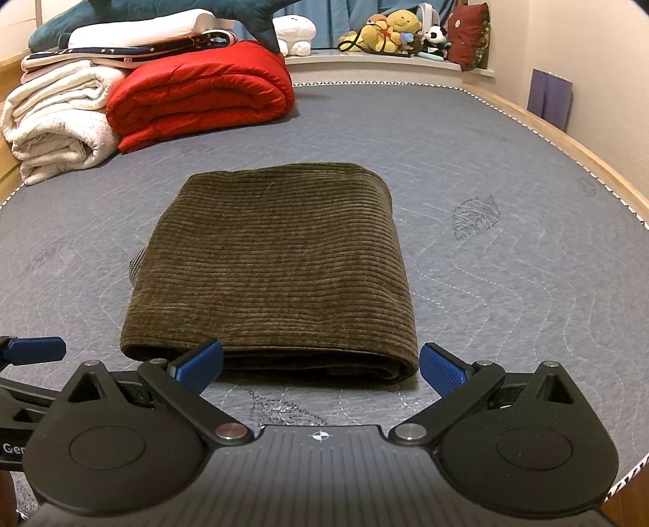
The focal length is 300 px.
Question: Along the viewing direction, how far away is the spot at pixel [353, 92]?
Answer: 102.4 cm

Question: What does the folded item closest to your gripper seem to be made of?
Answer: Ribbed, corduroy-like fabric

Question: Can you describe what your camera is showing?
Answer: A folded brown ribbed cloth lies on a grey mattress in front of a black gripper with blue pads, with folded bedding and plush toys further back.

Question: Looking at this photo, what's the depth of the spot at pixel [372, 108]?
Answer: 84.7 cm

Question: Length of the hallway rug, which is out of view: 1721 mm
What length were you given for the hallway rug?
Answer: The hallway rug's length was given as 1721 mm.

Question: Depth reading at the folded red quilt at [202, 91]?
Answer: 67.5 cm

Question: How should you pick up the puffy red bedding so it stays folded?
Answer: Support it from underneath

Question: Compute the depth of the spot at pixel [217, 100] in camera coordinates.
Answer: 70.9 cm

